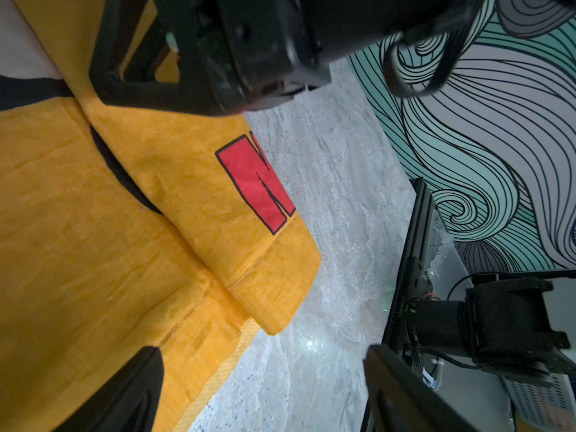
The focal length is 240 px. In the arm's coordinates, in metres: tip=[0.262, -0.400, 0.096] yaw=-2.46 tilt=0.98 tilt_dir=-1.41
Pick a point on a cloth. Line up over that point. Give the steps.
Cloth: at (108, 239)
Spot straight below the gripper: (190, 335)
Offset right in the image ≈ -0.055 m
Offset up in the image ≈ 0.051 m
Image right, in the arm's axes = (cos(yaw), sin(yaw)) = (cos(-2.46), sin(-2.46)) = (-0.777, -0.630)
Image up, in the arm's axes = (-sin(yaw), cos(yaw)) = (0.630, -0.777)
Move = offset right * image right + offset up * image up = -0.055 * (-0.777, -0.630) + 0.051 * (0.630, -0.777) = (0.075, -0.005) m
Target = tip + move = (0.262, -0.400) + (0.075, -0.005) = (0.337, -0.405) m
Length of the move = sqrt(0.075^2 + (-0.005)^2) = 0.075 m
Lined up to begin with (within 0.02 m)? 0.075 >= 0.02, so no
